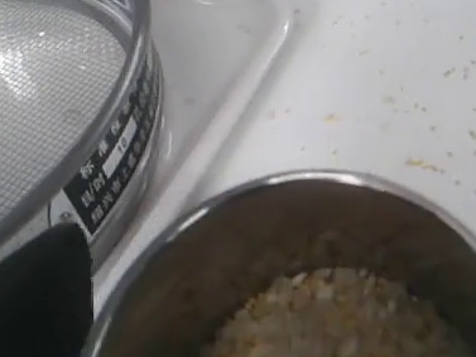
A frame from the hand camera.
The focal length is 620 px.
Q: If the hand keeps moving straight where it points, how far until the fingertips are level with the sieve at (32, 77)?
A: approximately 140 millimetres
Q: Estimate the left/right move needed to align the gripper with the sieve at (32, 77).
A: left: 111 millimetres
